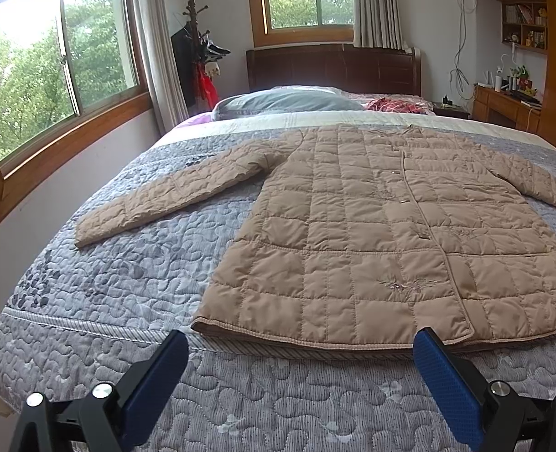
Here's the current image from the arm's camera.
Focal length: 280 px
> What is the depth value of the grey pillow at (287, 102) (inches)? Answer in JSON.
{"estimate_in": 45.0}
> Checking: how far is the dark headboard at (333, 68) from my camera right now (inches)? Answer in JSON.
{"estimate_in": 96.3}
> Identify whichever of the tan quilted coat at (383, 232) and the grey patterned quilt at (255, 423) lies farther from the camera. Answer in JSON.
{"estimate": "tan quilted coat"}
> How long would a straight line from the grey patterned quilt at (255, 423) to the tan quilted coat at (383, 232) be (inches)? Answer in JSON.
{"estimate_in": 9.8}
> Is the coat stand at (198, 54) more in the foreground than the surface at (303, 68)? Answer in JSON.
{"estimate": true}
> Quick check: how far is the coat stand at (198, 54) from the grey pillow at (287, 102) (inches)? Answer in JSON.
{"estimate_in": 57.8}
